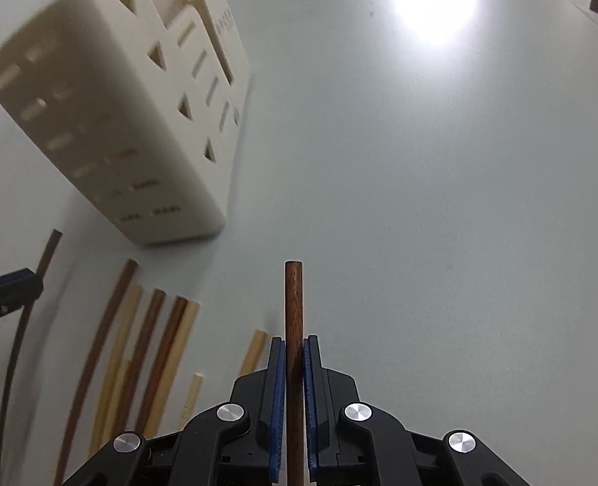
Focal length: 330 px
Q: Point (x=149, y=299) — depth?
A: In camera coordinates, point (x=149, y=299) has a depth of 0.192 meters.
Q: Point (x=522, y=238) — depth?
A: In camera coordinates, point (x=522, y=238) has a depth of 0.169 meters.
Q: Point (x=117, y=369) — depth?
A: In camera coordinates, point (x=117, y=369) has a depth of 0.170 meters.
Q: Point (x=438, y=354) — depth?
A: In camera coordinates, point (x=438, y=354) has a depth of 0.147 meters.
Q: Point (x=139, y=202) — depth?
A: In camera coordinates, point (x=139, y=202) has a depth of 0.172 meters.
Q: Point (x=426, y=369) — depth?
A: In camera coordinates, point (x=426, y=369) has a depth of 0.144 meters.
